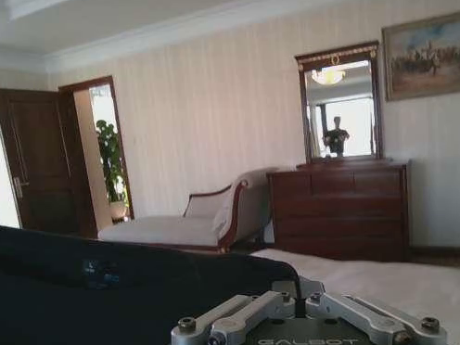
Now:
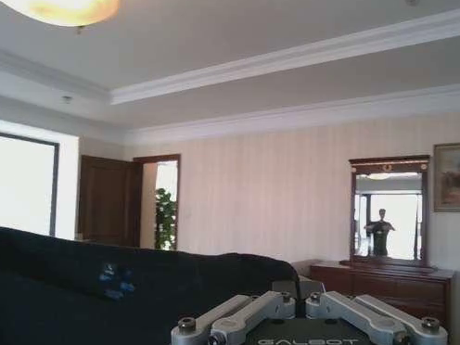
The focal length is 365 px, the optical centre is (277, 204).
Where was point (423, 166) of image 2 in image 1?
[372, 53]
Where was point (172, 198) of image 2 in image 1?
[115, 129]
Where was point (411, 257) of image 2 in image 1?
[367, 151]
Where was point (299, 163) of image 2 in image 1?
[242, 69]
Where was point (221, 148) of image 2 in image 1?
[155, 63]
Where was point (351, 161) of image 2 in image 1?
[297, 58]
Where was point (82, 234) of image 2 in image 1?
[18, 178]
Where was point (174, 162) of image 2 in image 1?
[107, 86]
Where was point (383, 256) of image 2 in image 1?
[340, 154]
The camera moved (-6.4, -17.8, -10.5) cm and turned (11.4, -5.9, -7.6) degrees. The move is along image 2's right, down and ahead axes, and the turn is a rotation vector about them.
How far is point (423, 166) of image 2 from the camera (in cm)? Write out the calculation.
In image 1: (372, 53)
Lens distortion: small
Without the rotation = (372, 53) rotated by (-11.4, 5.9, 7.6) degrees = (421, 144)
Shift in y = 144 - 166 = -22 px
Pixels from centre = 144 - 204 = -60 px
Depth = (focal length × move down - pixels from centre × move ahead) / shift = (365 × (-17.8) - (-60) × (-10.5)) / (-22) = (-6497 - 630) / (-22) = -7127 / (-22) = 324.0 cm
